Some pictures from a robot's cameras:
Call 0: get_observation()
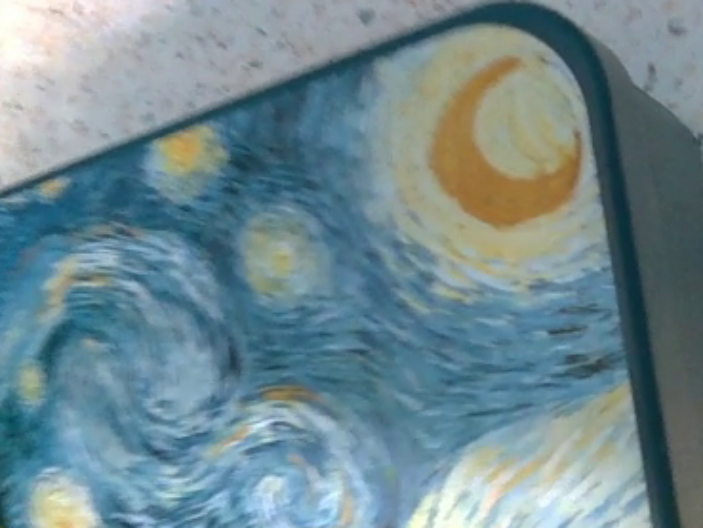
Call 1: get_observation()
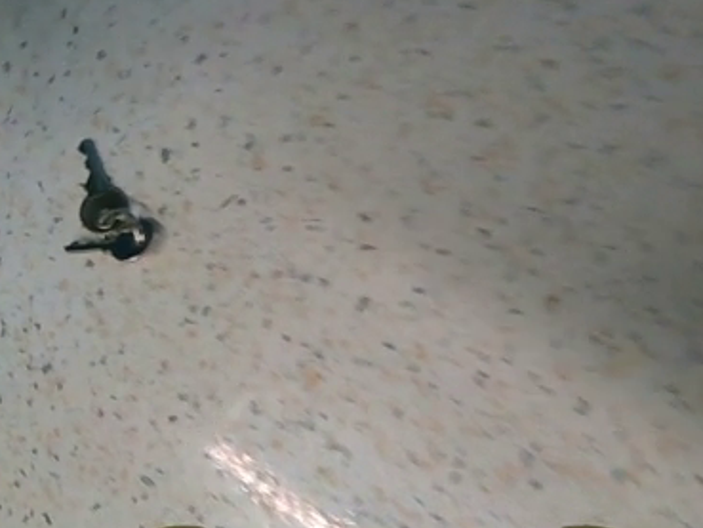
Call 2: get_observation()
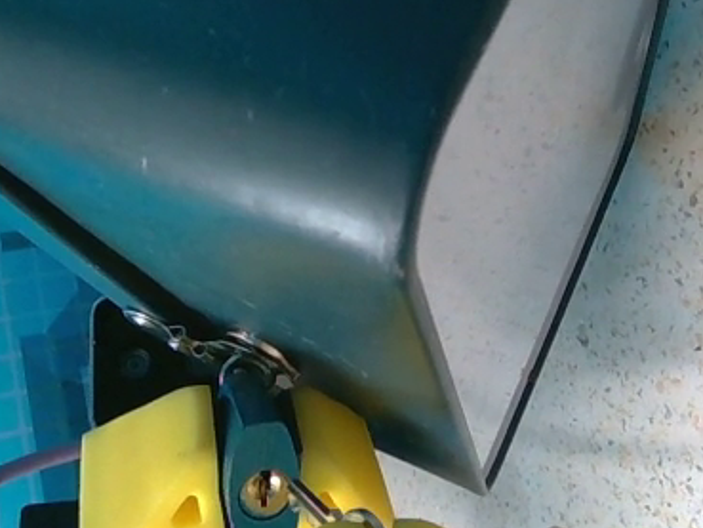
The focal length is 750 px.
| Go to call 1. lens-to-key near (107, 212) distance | 217 mm |
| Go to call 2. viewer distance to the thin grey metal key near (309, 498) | 122 mm |
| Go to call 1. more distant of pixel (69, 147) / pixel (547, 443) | pixel (69, 147) |
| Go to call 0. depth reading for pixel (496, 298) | 91 mm |
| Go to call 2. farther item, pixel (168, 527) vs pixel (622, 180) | pixel (622, 180) |
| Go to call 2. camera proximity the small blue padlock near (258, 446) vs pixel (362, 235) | pixel (362, 235) |
